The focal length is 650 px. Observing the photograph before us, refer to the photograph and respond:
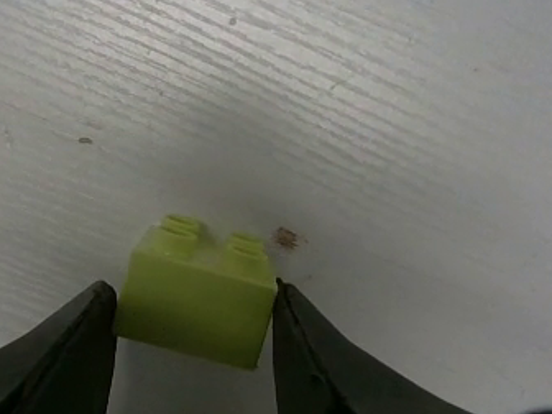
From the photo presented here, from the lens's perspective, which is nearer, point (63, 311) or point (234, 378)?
point (63, 311)

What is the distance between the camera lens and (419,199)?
16.6cm

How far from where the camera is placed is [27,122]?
156 millimetres

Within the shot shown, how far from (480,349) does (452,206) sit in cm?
3.9

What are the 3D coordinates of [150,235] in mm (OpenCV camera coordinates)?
(-28, 6, 141)

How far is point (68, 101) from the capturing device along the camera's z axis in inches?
6.13

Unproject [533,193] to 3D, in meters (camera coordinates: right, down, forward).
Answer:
(0.065, -0.003, 0.168)

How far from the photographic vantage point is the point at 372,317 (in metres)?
0.169

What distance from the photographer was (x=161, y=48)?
15.6 cm

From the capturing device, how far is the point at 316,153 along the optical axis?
162 mm

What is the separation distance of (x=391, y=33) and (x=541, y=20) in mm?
36

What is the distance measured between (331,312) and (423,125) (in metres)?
0.053

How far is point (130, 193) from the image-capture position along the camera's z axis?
160 mm

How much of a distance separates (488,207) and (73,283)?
0.108 m

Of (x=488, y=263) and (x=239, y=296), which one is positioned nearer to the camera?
(x=239, y=296)

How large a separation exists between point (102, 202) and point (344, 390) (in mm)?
94

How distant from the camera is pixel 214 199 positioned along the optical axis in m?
0.162

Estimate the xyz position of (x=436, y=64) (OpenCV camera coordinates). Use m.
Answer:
(0.039, -0.035, 0.162)

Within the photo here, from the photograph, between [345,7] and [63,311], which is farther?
[345,7]

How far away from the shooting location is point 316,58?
0.523ft

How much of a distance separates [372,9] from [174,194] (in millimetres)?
66
